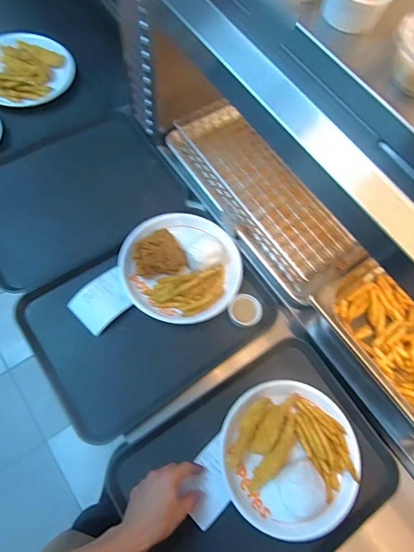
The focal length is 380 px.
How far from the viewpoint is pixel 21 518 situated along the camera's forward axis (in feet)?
3.956

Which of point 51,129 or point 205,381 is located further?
point 51,129

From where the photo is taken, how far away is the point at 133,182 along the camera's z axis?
0.834 meters

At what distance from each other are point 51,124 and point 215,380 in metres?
0.661

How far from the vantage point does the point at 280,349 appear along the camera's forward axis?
0.690 m

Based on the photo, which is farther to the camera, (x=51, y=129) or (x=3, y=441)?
(x=3, y=441)

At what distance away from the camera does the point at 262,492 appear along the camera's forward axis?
1.941 feet

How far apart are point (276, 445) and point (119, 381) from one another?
0.279 m

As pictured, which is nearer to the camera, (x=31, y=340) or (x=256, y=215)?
(x=31, y=340)

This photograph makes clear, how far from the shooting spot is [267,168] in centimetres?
80.7

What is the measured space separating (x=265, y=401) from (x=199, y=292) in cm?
21.6

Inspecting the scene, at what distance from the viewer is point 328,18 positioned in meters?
0.370

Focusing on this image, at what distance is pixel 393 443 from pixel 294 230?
0.415m

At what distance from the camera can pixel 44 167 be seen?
80.2 centimetres

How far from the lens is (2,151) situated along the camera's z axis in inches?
30.74

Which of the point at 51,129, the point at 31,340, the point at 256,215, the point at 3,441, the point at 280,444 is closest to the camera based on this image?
the point at 280,444

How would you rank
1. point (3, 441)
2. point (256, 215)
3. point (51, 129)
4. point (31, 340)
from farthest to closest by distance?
point (3, 441)
point (51, 129)
point (256, 215)
point (31, 340)

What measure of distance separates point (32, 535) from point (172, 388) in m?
0.954

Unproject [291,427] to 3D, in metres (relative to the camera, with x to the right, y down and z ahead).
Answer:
(0.137, 0.246, 0.617)

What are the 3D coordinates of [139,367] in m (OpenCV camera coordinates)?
(-0.118, 0.159, 0.665)

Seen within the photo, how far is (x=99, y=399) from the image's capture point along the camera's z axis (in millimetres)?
634

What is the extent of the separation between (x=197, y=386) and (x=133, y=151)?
51.9cm

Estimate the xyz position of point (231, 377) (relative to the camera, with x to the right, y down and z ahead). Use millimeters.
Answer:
(43, 176, 664)
